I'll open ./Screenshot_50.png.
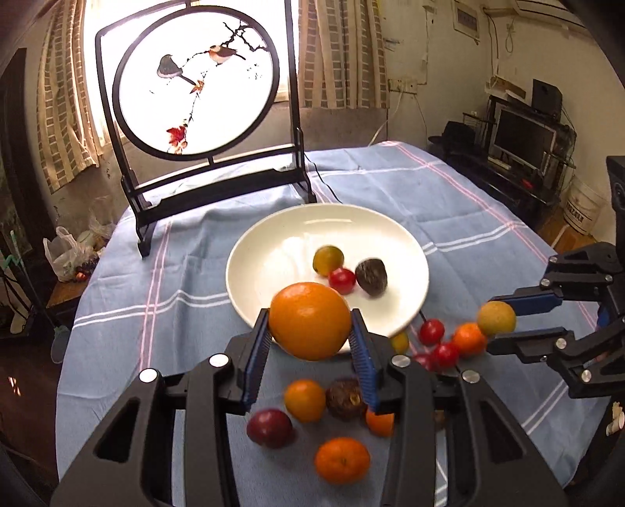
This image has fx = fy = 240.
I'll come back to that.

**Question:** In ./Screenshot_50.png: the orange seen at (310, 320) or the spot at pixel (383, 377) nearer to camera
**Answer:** The spot at pixel (383, 377).

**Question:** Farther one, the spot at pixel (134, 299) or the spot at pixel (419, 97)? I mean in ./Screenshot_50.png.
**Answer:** The spot at pixel (419, 97).

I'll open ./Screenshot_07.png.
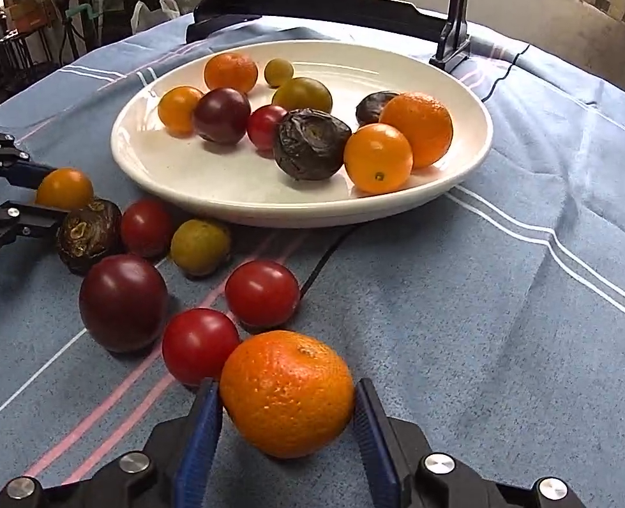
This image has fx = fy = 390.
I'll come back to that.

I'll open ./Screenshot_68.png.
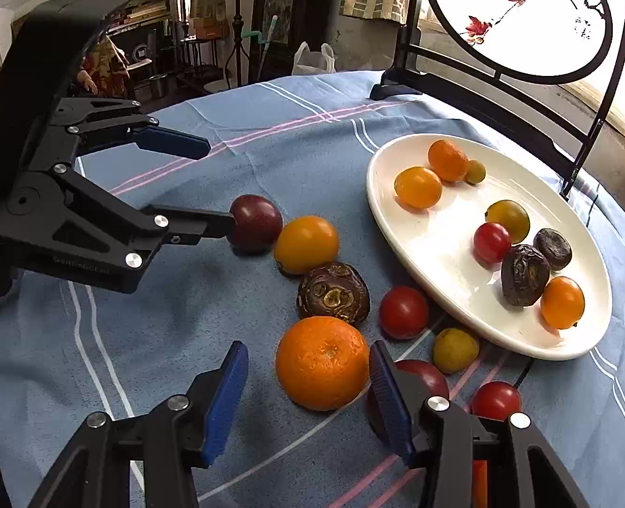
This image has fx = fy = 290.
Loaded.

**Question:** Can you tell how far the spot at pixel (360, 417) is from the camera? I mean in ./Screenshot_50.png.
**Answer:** Approx. 0.180 m.

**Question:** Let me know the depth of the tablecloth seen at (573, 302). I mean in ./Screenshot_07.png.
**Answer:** Approx. 0.174 m.

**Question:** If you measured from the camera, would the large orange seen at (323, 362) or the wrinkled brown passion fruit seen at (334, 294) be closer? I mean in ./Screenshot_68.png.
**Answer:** The large orange.

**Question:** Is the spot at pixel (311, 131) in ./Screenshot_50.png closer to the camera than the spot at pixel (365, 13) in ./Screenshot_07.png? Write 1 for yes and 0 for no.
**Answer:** 0

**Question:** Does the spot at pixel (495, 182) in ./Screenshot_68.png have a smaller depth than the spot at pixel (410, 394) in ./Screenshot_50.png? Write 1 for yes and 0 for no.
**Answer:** 0

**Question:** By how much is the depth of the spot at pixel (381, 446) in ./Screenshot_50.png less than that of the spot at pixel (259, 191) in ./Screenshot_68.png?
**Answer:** 0.083 m.

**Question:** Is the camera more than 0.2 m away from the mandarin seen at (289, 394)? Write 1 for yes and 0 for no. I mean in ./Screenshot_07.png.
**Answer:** 0

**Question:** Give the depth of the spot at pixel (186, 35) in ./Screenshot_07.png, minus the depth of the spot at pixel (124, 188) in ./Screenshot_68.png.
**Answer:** 0.237 m.

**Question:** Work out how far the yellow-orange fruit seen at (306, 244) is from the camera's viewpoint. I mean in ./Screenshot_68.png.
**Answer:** Approx. 0.170 m.

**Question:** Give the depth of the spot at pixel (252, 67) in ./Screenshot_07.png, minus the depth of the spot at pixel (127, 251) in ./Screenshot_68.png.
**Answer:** 0.195 m.

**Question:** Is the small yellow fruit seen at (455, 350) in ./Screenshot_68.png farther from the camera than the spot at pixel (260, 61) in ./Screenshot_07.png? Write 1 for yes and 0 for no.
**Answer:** 0

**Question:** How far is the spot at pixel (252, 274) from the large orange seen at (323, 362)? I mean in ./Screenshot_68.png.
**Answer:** Approx. 0.087 m.

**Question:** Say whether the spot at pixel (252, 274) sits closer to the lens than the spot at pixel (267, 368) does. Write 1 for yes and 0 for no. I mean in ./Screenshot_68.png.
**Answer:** 0

